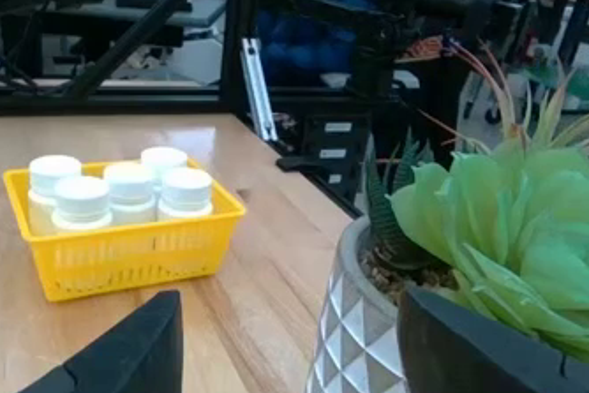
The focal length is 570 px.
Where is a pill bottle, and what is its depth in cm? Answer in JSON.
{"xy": [82, 212], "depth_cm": 36.6}
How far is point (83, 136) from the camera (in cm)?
62.8
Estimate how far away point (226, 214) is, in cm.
38.3
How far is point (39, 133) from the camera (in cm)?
62.6
